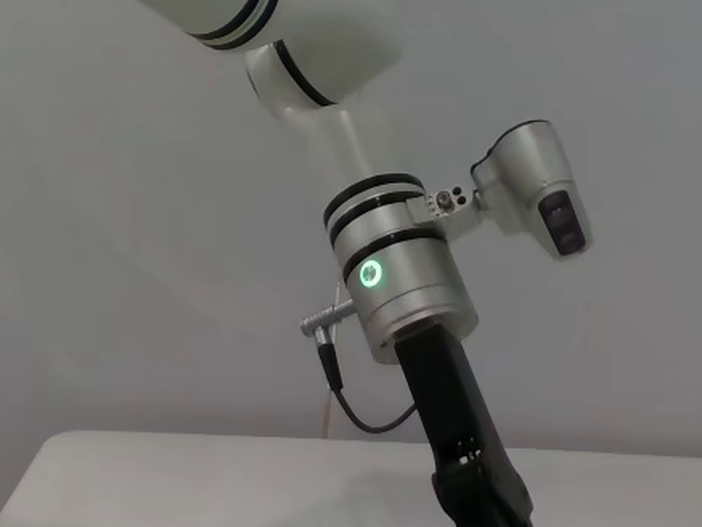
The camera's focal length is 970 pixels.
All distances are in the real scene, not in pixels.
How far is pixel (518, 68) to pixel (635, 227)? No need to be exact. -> 17 centimetres
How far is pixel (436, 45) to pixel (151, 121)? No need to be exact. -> 23 centimetres
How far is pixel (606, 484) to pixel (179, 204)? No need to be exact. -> 41 centimetres
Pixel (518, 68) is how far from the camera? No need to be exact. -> 78 centimetres
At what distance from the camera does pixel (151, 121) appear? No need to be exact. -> 77 centimetres
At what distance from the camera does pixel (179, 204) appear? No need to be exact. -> 79 centimetres
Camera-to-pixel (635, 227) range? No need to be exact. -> 82 centimetres
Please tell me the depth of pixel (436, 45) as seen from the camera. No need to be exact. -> 77 centimetres
